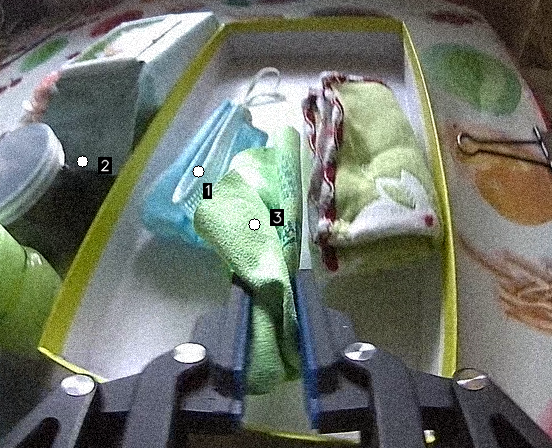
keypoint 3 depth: 12.3 cm
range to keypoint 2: 19.3 cm
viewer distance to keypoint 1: 16.8 cm
